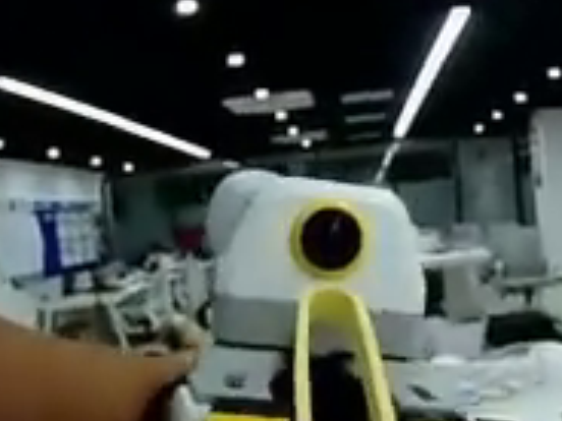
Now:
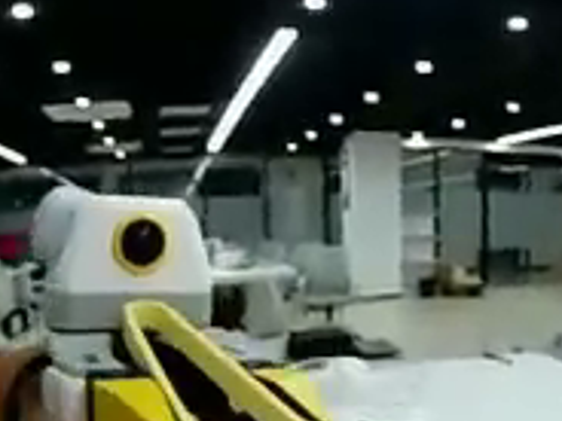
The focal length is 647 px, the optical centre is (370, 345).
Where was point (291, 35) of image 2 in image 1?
[465, 12]
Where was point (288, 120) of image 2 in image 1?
[473, 100]
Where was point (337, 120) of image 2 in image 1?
[522, 98]
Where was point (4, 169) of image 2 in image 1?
[188, 164]
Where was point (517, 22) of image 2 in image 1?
out of view
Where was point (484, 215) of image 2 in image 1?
out of view
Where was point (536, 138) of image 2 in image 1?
out of view
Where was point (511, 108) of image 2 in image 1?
out of view
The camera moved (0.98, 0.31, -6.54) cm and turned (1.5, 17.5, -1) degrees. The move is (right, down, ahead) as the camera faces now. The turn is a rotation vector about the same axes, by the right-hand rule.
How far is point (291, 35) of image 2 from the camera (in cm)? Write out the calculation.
Same point in image 1: (465, 12)
Lens distortion: too large to triangulate
Depth by eye ≈ 425.4 cm
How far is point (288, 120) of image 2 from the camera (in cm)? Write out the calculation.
Same point in image 1: (473, 100)
Lens distortion: too large to triangulate
Depth by eye ≈ 553.2 cm
